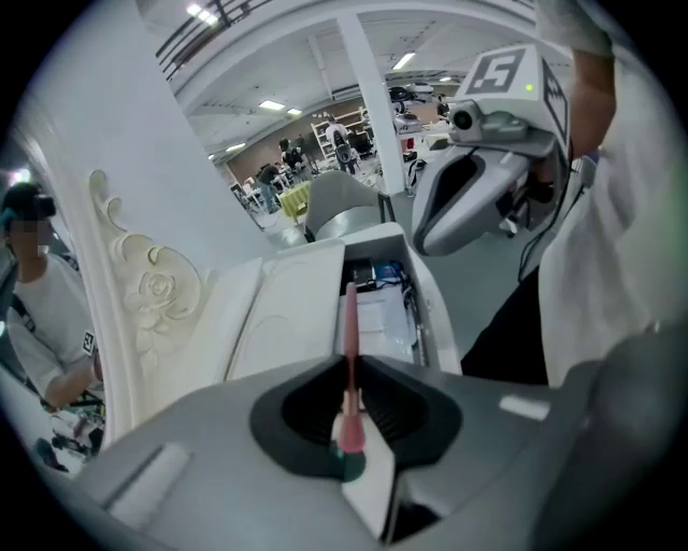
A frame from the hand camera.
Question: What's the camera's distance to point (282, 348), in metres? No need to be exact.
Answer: Somewhere near 0.18 m.

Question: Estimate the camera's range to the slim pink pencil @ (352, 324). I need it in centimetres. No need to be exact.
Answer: Roughly 12 cm.

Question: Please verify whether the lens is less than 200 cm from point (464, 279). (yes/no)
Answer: yes

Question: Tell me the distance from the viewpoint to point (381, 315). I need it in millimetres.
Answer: 220 mm, roughly.

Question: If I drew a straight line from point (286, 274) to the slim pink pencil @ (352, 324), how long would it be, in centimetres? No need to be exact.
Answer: approx 18 cm

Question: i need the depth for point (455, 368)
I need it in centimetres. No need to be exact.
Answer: It's about 16 cm away.

